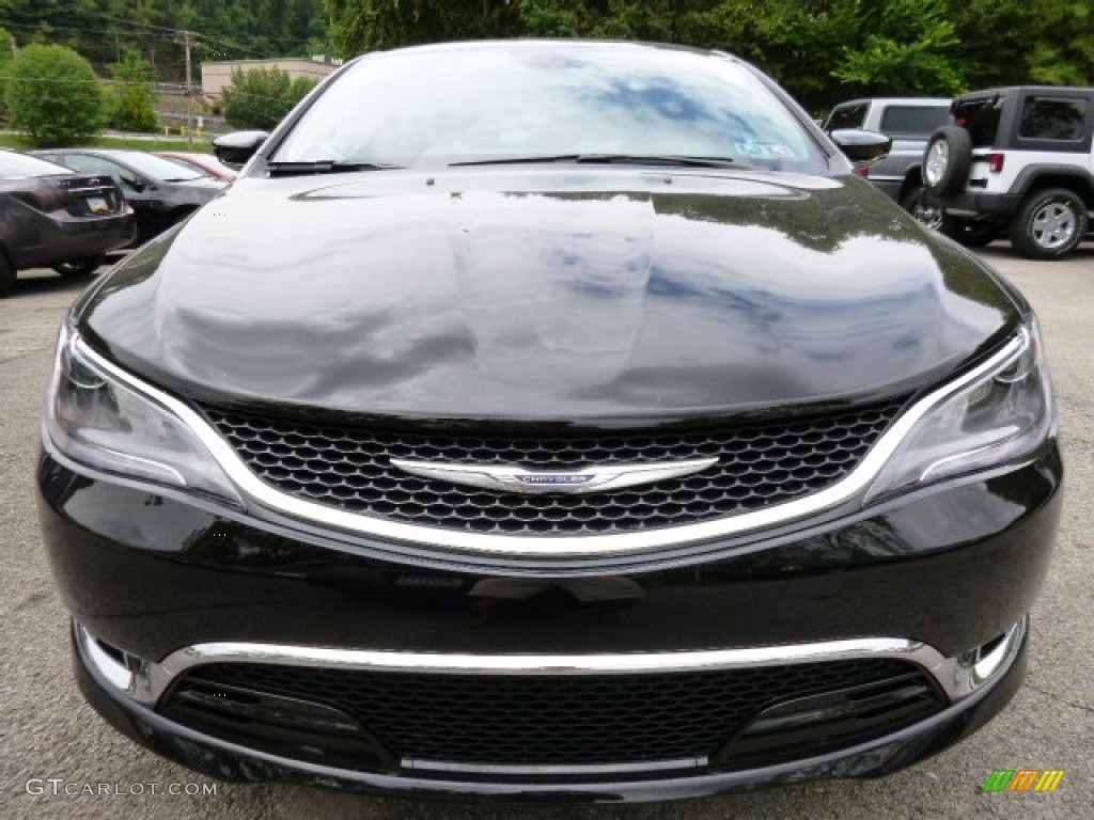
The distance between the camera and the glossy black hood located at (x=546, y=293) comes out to 2.91 m.
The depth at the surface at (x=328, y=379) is 2.68 m.
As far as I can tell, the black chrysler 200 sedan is 2.60 m from the camera.
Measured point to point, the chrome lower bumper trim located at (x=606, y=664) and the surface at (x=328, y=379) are 0.71 m apart.
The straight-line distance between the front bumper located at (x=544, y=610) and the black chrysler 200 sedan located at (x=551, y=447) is 0.28 m.
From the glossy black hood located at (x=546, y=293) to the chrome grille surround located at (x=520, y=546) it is 0.58 m.
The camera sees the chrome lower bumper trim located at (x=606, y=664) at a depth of 2.60 m.
